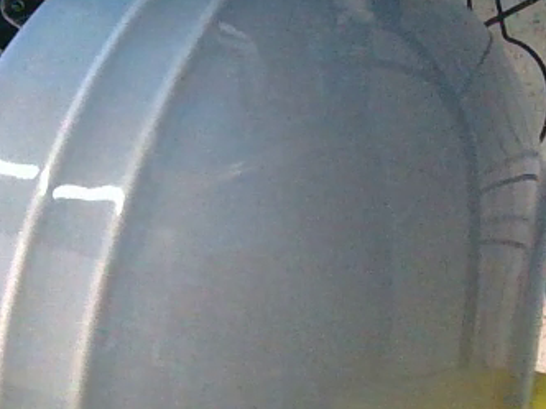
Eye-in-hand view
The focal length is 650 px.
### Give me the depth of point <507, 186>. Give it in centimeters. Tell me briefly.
Point <507, 186> appears at a camera distance of 8.1 cm.

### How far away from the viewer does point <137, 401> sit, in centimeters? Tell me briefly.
Looking through the camera, point <137, 401> is about 6.2 cm away.

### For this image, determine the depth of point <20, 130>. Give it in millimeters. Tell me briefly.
The camera is separated from point <20, 130> by 69 mm.

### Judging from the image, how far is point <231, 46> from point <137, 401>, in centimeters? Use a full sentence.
Point <137, 401> lies at a distance from point <231, 46> of about 3.9 cm.

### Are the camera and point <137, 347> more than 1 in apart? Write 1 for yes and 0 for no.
1

